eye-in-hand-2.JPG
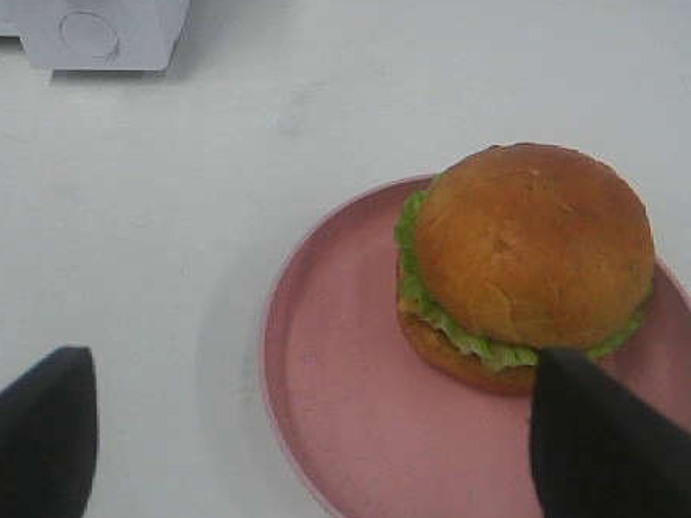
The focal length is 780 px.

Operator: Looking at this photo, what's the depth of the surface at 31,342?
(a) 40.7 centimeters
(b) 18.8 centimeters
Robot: a
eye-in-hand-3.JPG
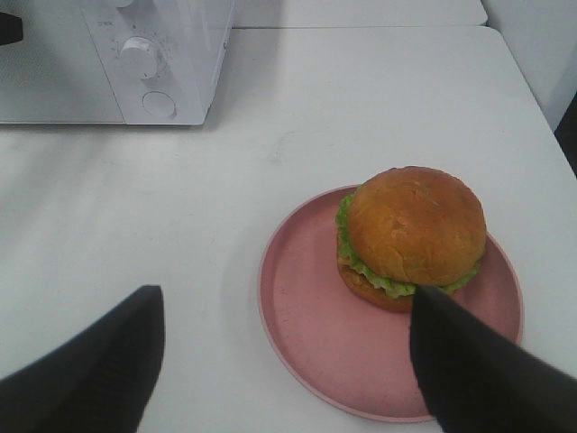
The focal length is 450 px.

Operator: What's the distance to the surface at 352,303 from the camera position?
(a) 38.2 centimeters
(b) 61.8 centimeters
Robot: a
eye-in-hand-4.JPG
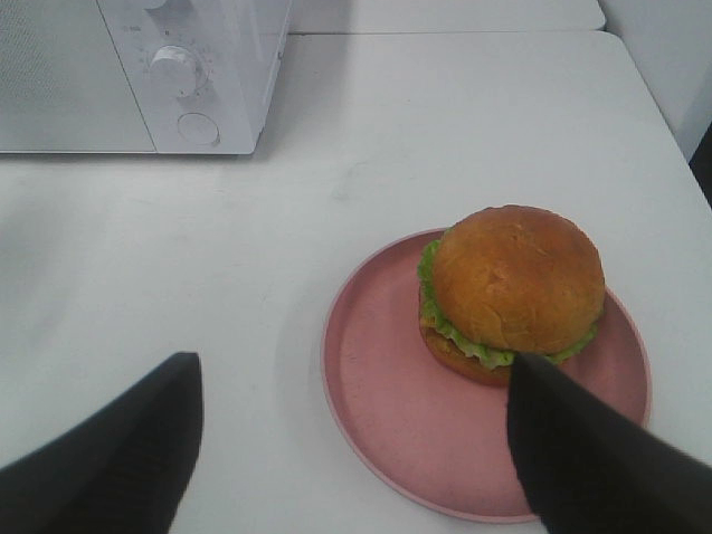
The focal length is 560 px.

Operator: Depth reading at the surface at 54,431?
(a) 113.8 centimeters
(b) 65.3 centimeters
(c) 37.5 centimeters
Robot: c
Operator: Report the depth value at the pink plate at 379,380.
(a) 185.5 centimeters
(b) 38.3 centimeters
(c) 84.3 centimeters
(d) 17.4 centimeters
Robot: b
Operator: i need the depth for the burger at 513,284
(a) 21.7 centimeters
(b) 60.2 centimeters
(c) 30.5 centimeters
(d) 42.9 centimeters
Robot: c
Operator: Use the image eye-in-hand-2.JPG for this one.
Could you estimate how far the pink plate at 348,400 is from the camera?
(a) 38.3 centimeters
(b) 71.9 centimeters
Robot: a
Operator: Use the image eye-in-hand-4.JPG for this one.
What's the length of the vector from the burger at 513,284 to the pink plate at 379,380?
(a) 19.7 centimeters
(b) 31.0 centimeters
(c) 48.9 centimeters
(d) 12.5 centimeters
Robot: d
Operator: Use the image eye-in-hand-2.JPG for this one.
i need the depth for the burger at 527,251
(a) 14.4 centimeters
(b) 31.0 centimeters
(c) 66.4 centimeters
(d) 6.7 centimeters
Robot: b
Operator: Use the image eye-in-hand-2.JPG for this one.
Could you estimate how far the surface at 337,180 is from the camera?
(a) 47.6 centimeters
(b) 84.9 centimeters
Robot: a
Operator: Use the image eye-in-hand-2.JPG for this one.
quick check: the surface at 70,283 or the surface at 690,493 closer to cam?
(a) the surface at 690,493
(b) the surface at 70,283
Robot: a
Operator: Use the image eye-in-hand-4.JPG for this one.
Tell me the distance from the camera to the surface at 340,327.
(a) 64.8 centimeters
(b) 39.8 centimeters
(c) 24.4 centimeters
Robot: b
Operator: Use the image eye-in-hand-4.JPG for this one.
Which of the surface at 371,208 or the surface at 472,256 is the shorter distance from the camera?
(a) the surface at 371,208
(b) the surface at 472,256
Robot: b
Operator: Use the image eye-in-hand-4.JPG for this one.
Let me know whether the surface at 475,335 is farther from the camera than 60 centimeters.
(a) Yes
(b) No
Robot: b
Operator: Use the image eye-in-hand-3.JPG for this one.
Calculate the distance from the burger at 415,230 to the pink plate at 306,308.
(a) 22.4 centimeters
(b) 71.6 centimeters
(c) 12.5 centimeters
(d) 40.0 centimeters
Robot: c
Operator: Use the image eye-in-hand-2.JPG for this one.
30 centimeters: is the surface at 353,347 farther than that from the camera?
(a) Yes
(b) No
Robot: a
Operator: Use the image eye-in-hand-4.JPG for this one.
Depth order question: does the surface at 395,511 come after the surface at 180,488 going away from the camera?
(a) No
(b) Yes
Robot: b
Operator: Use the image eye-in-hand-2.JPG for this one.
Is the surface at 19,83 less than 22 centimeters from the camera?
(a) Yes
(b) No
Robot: b
